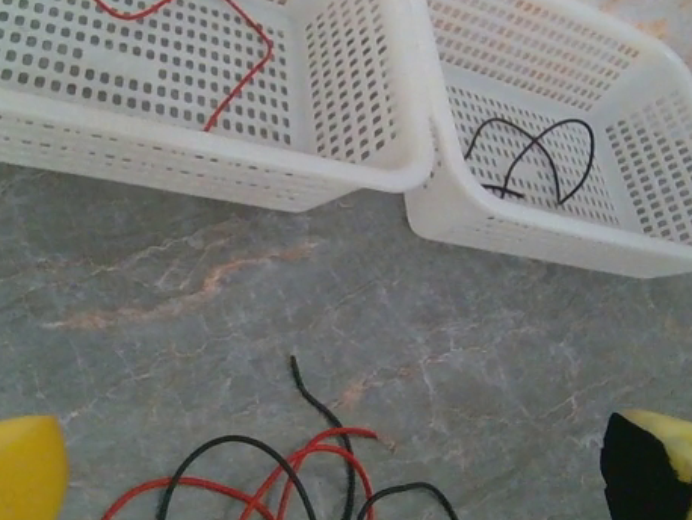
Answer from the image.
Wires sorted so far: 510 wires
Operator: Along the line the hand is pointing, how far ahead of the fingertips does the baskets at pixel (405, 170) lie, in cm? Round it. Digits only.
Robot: 25
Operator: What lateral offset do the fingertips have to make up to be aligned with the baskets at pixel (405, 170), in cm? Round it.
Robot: right: 4
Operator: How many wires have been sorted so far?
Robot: 510 wires
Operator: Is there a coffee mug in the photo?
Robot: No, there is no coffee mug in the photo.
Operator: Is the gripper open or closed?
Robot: The gripper is open.
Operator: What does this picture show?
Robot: It shows red and black wires on a grey marbled surface, near two white perforated plastic baskets that also hold some wire, with yellow gripper tips at the lower edges.
